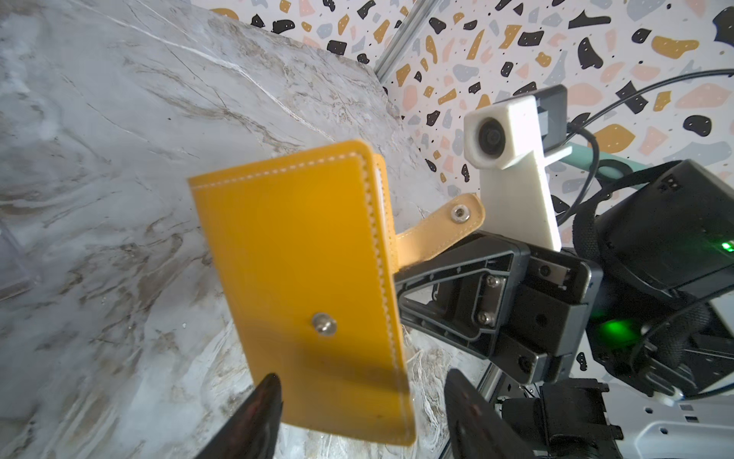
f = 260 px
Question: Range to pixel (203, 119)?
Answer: Approximately 12.9 in.

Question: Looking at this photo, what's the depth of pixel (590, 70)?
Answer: I'd estimate 19.4 in.

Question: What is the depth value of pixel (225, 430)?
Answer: I'd estimate 2.8 in.

